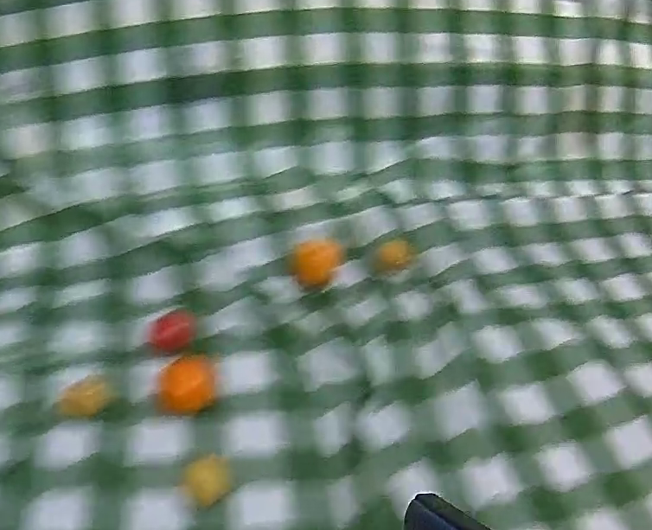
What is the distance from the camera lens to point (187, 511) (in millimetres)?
339

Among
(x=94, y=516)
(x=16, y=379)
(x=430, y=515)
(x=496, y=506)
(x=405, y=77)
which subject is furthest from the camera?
(x=405, y=77)

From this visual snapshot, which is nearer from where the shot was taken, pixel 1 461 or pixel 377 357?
pixel 1 461

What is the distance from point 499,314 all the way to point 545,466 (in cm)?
15.1

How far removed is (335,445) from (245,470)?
0.058m

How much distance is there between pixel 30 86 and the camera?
56.9cm

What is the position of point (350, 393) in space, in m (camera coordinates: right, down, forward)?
(0.017, 0.085, 0.426)

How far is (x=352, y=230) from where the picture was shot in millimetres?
589

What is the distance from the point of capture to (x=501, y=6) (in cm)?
65.8

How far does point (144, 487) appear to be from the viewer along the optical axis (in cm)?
35.0

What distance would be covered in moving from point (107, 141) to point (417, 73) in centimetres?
32.4

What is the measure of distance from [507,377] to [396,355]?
8.2 centimetres

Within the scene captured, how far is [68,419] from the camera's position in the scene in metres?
0.388

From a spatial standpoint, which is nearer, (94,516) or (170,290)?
(94,516)

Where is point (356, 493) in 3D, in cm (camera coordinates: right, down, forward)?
(2.1, 13.0, 35.8)

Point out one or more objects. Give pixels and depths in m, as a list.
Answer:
- red fruit [173, 331]: 0.449 m
- orange fruit [186, 386]: 0.399 m

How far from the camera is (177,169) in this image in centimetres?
61.9

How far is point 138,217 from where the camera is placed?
0.573 metres
